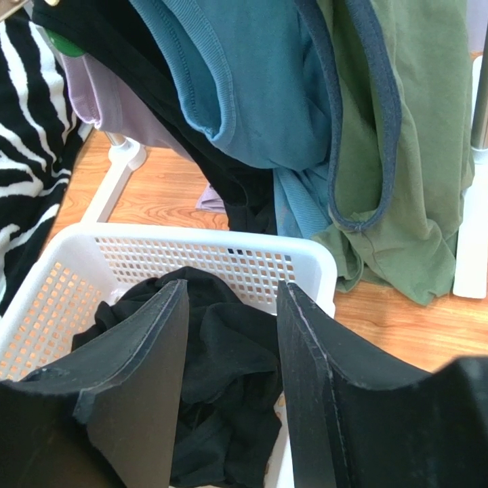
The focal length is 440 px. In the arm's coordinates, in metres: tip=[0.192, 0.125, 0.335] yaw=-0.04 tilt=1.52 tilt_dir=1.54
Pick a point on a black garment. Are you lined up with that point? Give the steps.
Black garment: pixel (233, 381)
Spot straight below the gripper: (337, 462)
Error right in the picture ≈ -0.073 m
Error up in the picture ≈ 0.055 m
Picture right, in the arm's axes = (cos(yaw), sin(yaw)) = (cos(-0.04), sin(-0.04)) = (0.999, -0.040)
Picture up, in the arm's axes = (-sin(yaw), cos(yaw)) = (0.040, 0.999)
Move = error right * picture right + error up * picture up = -0.073 * (0.999, -0.040) + 0.055 * (0.040, 0.999) = (-0.071, 0.058) m
New position = tip + move = (0.192, 0.125) + (-0.071, 0.058) = (0.121, 0.183) m
Length of the move = sqrt((-0.071)^2 + 0.058^2) = 0.092 m
Lined up (within 0.02 m)? 0.092 >= 0.02, so no
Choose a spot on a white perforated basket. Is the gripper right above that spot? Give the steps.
White perforated basket: pixel (100, 256)
Spot straight below the gripper: (337, 462)
Error right in the picture ≈ -0.252 m
Error up in the picture ≈ 0.236 m
Picture right, in the arm's axes = (cos(yaw), sin(yaw)) = (cos(-0.04), sin(-0.04)) = (0.999, -0.040)
Picture up, in the arm's axes = (-sin(yaw), cos(yaw)) = (0.040, 0.999)
Move = error right * picture right + error up * picture up = -0.252 * (0.999, -0.040) + 0.236 * (0.040, 0.999) = (-0.242, 0.246) m
New position = tip + move = (0.192, 0.125) + (-0.242, 0.246) = (-0.050, 0.371) m
Length of the move = sqrt((-0.242)^2 + 0.246^2) = 0.345 m
Lined up (within 0.02 m)? 0.345 >= 0.02, so no
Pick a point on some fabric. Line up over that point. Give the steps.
Fabric: pixel (398, 200)
Spot straight below the gripper: (337, 462)
Error right in the picture ≈ 0.094 m
Error up in the picture ≈ 0.185 m
Picture right, in the arm's axes = (cos(yaw), sin(yaw)) = (cos(-0.04), sin(-0.04)) = (0.999, -0.040)
Picture up, in the arm's axes = (-sin(yaw), cos(yaw)) = (0.040, 0.999)
Move = error right * picture right + error up * picture up = 0.094 * (0.999, -0.040) + 0.185 * (0.040, 0.999) = (0.101, 0.181) m
New position = tip + move = (0.192, 0.125) + (0.101, 0.181) = (0.293, 0.306) m
Length of the move = sqrt(0.101^2 + 0.181^2) = 0.207 m
Lined up to begin with (within 0.02 m)? 0.207 >= 0.02, so no
